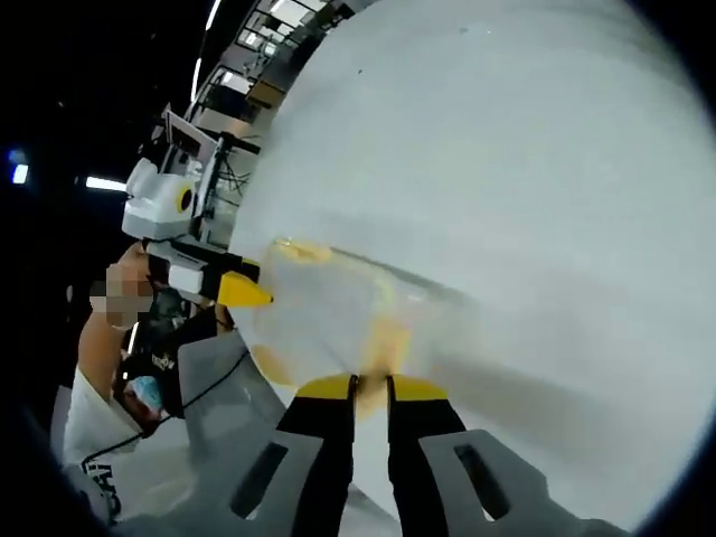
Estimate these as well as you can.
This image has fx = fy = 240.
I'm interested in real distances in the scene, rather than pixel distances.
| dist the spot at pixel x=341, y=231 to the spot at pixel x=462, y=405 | 21.4 cm |
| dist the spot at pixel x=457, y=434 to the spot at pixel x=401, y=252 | 16.2 cm |
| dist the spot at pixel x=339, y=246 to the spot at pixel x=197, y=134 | 75.5 cm |
